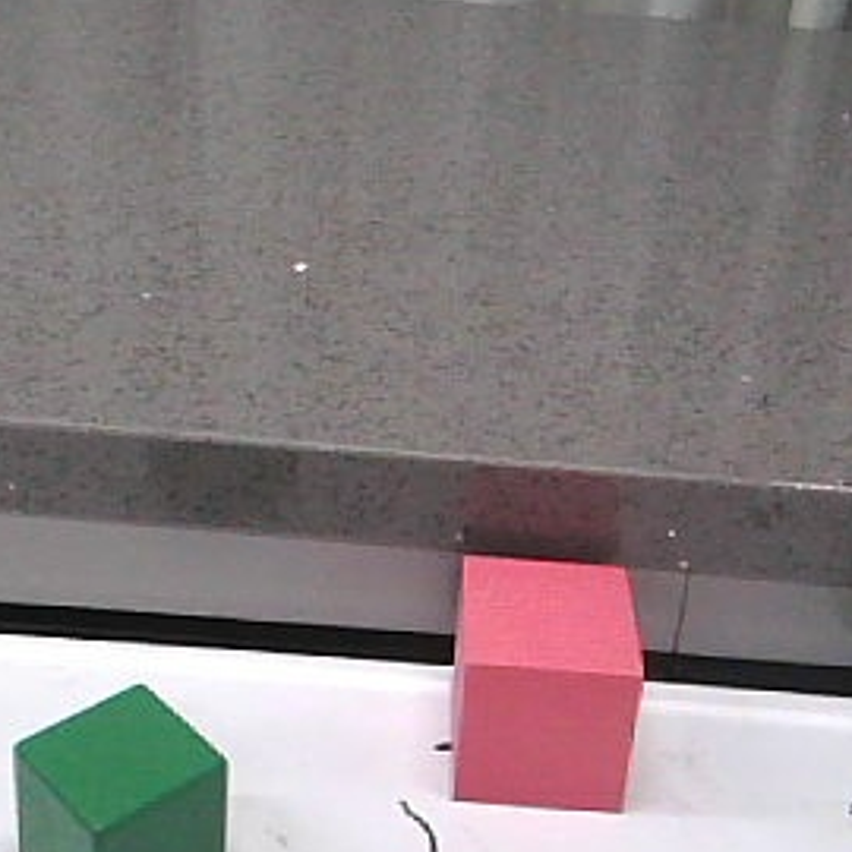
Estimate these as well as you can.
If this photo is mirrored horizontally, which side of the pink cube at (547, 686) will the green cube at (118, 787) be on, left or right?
Right.
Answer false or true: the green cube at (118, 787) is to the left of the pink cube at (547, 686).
True.
